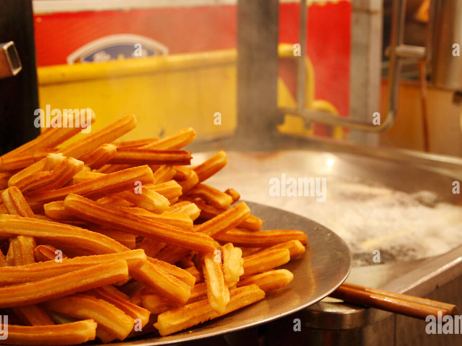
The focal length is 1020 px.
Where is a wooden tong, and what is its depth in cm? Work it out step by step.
Location: (393, 301)
Edge pixels: (332, 291), (454, 312)
Size in the image = √((454 - 332)² + (312 - 291)²) = 124 px
Physical size ≈ 13.8 cm
Depth = focal length × physical size / size in the image = 1020 × 13.8 / 124 = 113.5 cm
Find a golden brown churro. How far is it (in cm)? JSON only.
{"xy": [51, 269], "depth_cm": 106.1}
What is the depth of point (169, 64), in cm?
190.3
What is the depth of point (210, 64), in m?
2.025
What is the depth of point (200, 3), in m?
2.129
